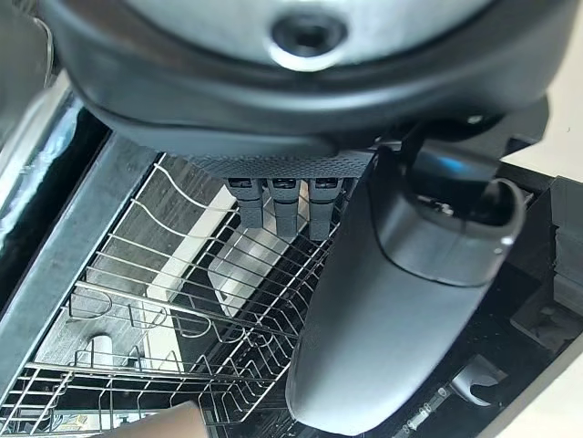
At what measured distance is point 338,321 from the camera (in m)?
0.068

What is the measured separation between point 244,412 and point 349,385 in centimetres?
43.2

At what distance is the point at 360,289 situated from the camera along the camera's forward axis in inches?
2.45

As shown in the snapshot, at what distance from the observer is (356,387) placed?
7.4 centimetres

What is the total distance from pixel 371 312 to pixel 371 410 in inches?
1.34

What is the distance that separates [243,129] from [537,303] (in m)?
0.284

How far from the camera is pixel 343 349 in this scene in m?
0.071

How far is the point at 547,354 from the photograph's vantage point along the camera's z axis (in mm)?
212

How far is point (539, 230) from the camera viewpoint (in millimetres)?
252

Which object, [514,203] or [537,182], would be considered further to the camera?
[537,182]

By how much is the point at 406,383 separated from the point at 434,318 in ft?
0.074

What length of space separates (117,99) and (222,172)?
41 millimetres

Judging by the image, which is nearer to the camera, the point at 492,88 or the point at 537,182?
the point at 492,88

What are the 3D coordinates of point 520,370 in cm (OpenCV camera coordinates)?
(17.1, 11.1, 21.9)

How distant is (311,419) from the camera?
8.3cm

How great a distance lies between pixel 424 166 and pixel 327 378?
0.060 m

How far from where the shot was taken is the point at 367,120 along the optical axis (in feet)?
0.178

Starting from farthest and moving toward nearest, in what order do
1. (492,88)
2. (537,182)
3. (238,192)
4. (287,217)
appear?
(537,182) → (287,217) → (238,192) → (492,88)

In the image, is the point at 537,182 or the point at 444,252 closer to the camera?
the point at 444,252

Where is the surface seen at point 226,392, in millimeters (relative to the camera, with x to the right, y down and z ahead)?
(-128, 266, 454)

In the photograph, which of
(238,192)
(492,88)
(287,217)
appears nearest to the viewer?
(492,88)

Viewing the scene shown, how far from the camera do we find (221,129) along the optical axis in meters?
0.058

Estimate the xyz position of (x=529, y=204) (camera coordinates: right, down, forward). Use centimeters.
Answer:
(21.6, -2.4, 26.6)
